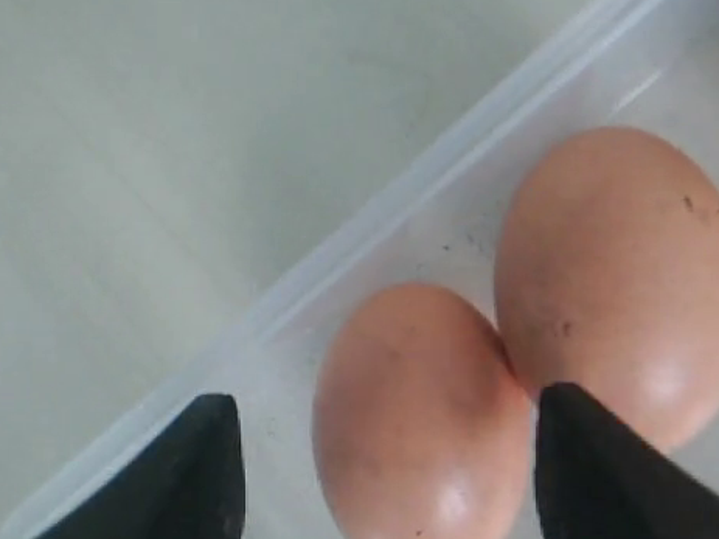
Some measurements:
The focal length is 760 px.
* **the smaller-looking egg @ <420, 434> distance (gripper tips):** 12 mm.
